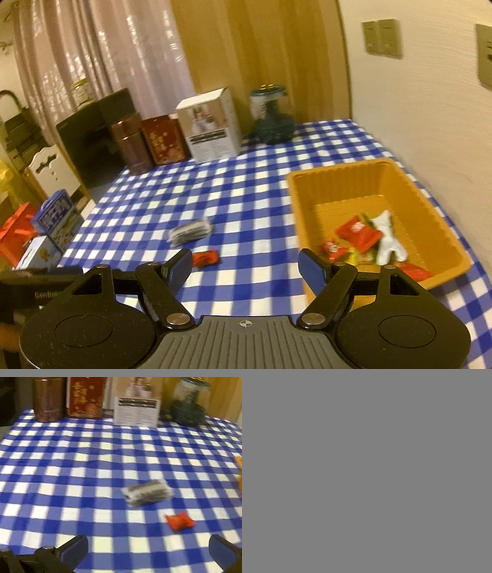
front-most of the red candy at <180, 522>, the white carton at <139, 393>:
the red candy
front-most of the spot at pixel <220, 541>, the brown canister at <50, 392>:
the spot at pixel <220, 541>
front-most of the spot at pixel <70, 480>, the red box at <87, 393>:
the spot at pixel <70, 480>
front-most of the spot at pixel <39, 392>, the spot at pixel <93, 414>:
the spot at pixel <39, 392>
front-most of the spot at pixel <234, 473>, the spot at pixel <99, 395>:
the spot at pixel <234, 473>
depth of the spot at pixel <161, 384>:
20.3 in
